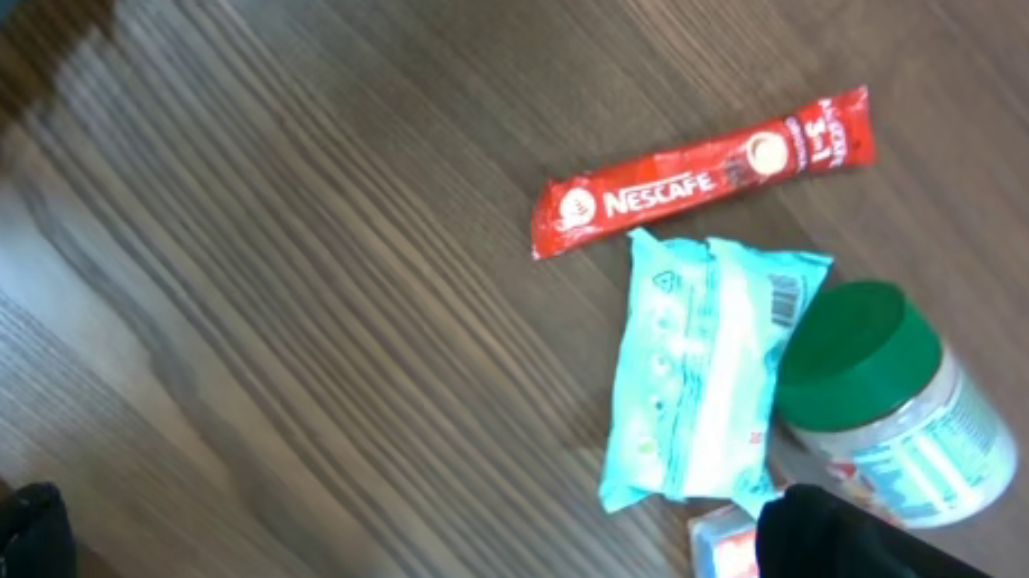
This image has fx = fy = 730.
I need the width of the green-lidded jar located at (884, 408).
About 62 millimeters.
